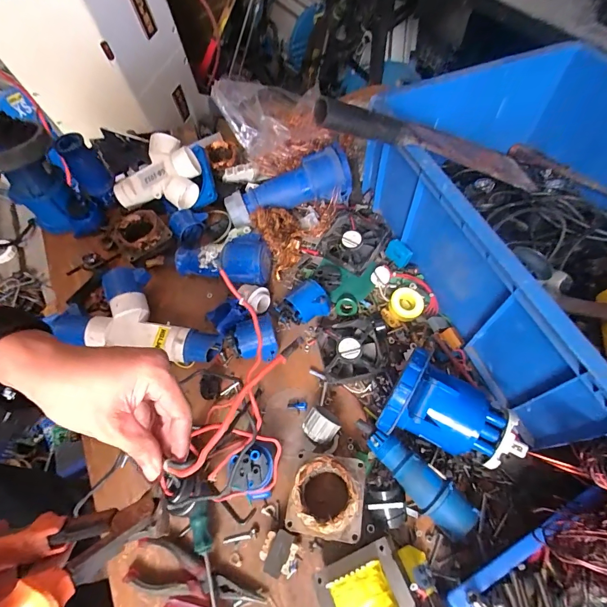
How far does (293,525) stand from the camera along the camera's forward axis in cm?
37.6

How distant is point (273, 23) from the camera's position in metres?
1.577

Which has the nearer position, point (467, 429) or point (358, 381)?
point (467, 429)

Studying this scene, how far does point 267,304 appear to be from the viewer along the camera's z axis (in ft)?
1.730

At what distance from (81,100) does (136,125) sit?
0.145 metres

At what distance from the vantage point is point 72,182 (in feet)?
1.968

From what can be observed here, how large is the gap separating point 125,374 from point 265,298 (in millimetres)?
289

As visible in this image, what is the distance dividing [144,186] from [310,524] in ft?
1.826

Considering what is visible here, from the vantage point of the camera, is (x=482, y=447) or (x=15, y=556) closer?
(x=15, y=556)

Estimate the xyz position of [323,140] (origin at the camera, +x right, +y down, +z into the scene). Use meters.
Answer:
(0.032, -0.263, 0.573)

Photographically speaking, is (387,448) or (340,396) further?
(340,396)

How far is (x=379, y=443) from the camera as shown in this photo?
41.5 centimetres

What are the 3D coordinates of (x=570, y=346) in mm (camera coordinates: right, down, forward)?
(229, 37, 303)

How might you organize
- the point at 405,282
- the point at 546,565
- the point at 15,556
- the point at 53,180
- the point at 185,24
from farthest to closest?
the point at 185,24 → the point at 53,180 → the point at 405,282 → the point at 546,565 → the point at 15,556

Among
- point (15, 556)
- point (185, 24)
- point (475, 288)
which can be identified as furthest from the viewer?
point (185, 24)

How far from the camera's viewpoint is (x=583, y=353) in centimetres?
29.6

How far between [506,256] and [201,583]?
0.470 meters

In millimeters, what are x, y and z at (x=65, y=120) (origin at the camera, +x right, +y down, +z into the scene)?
(-702, -541, 1046)

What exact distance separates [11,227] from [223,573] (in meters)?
1.933

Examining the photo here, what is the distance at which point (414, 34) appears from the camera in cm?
144.6

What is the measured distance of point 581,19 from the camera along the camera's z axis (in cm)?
59.4

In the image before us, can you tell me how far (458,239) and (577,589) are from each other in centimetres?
36.1

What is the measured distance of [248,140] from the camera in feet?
1.586
